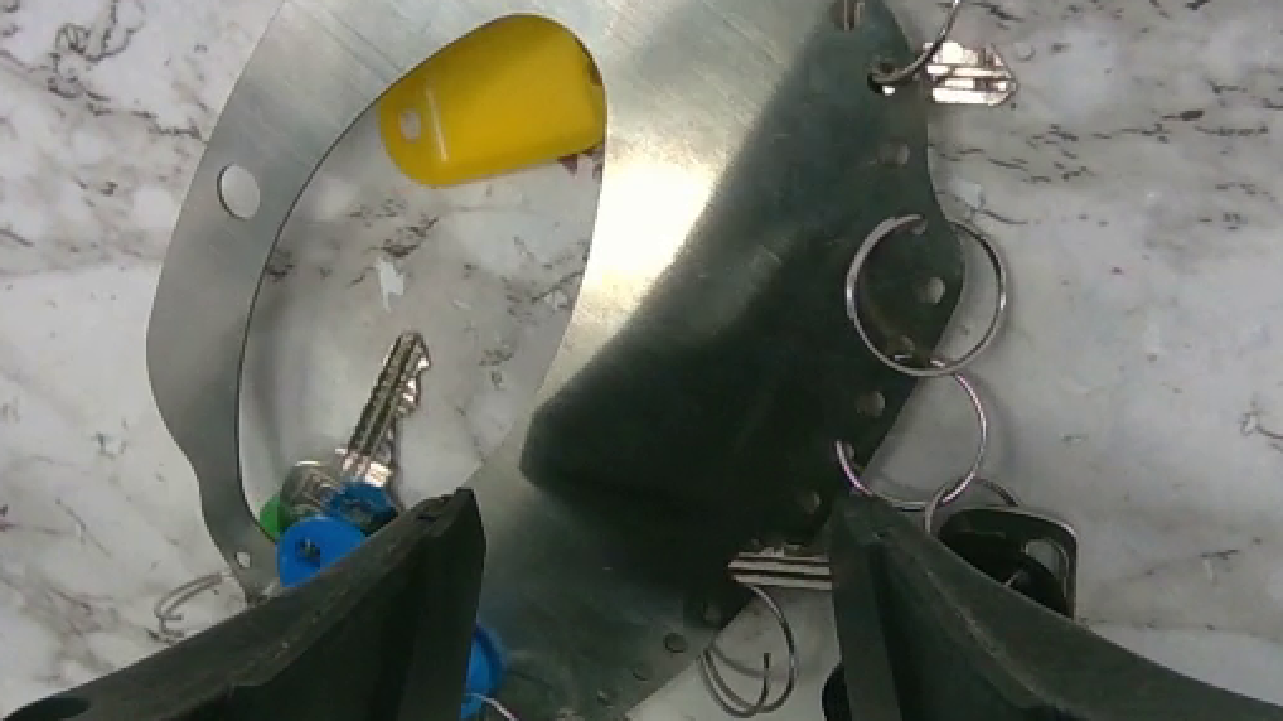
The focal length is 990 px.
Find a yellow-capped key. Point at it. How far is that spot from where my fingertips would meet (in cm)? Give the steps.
Where the fingertips would meet: at (651, 522), depth: about 14.9 cm
Yellow-capped key: at (500, 102), depth: about 15.3 cm
Ahead = object depth - fingertip depth = 15.3 - 14.9 = 0.4 cm
Right of the fingertips: about -2.4 cm
Down from the fingertips: about -6.5 cm
Total distance = sqrt(ahead^2 + right^2 + down^2) = sqrt(0.4^2 + (-2.4)^2 + (-6.5)^2) = 6.9 cm
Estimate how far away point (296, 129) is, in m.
0.17
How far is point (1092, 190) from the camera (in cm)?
13.0
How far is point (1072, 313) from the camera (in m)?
0.14
